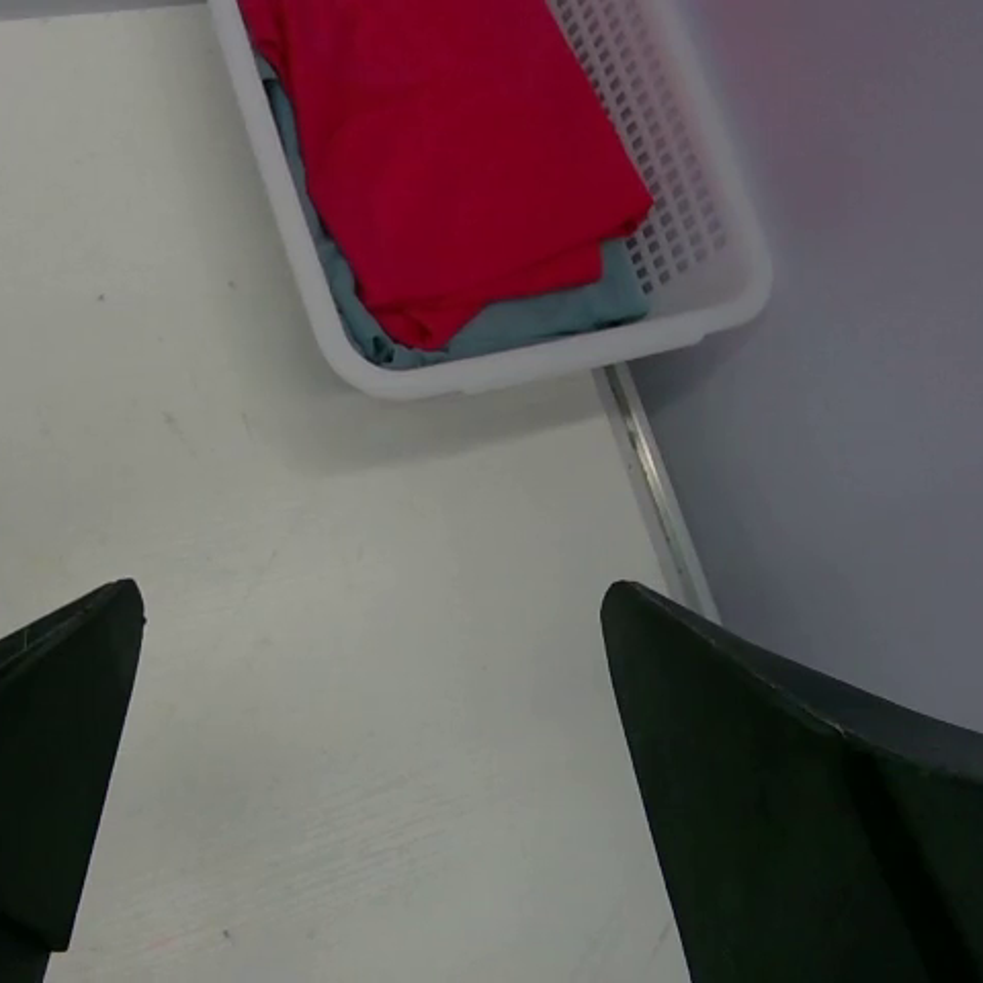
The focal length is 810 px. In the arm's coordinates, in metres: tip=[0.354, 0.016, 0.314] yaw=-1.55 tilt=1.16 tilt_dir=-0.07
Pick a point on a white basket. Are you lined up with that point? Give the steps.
White basket: pixel (527, 363)
Spot straight below the gripper: (260, 683)
Offset right in the picture ≈ 0.121 m
Offset up in the picture ≈ 0.155 m
Picture right, in the arm's axes = (cos(yaw), sin(yaw)) = (cos(-1.55), sin(-1.55)) = (0.021, -1.000)
Picture up, in the arm's axes = (-sin(yaw), cos(yaw)) = (1.000, 0.021)
Move = offset right * picture right + offset up * picture up = 0.121 * (0.021, -1.000) + 0.155 * (1.000, 0.021) = (0.158, -0.118) m
Target = tip + move = (0.354, 0.016) + (0.158, -0.118) = (0.512, -0.102) m
Distance to move = sqrt(0.158^2 + (-0.118)^2) = 0.197 m
Lined up (within 0.02 m)? 0.197 >= 0.02, so no
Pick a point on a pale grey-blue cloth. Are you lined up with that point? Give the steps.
Pale grey-blue cloth: pixel (527, 316)
Spot straight below the gripper: (260, 683)
Offset right in the picture ≈ 0.151 m
Offset up in the picture ≈ 0.220 m
Picture right, in the arm's axes = (cos(yaw), sin(yaw)) = (cos(-1.55), sin(-1.55)) = (0.021, -1.000)
Picture up, in the arm's axes = (-sin(yaw), cos(yaw)) = (1.000, 0.021)
Move = offset right * picture right + offset up * picture up = 0.151 * (0.021, -1.000) + 0.220 * (1.000, 0.021) = (0.223, -0.146) m
Target = tip + move = (0.354, 0.016) + (0.223, -0.146) = (0.577, -0.130) m
Distance to move = sqrt(0.223^2 + (-0.146)^2) = 0.267 m
Lined up (within 0.02 m)? 0.267 >= 0.02, so no
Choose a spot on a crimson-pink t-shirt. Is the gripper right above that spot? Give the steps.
Crimson-pink t-shirt: pixel (455, 144)
Spot straight below the gripper: (260, 683)
Offset right in the picture ≈ 0.099 m
Offset up in the picture ≈ 0.314 m
Picture right, in the arm's axes = (cos(yaw), sin(yaw)) = (cos(-1.55), sin(-1.55)) = (0.021, -1.000)
Picture up, in the arm's axes = (-sin(yaw), cos(yaw)) = (1.000, 0.021)
Move = offset right * picture right + offset up * picture up = 0.099 * (0.021, -1.000) + 0.314 * (1.000, 0.021) = (0.316, -0.092) m
Target = tip + move = (0.354, 0.016) + (0.316, -0.092) = (0.670, -0.076) m
Distance to move = sqrt(0.316^2 + (-0.092)^2) = 0.329 m
Lined up (within 0.02 m)? 0.329 >= 0.02, so no
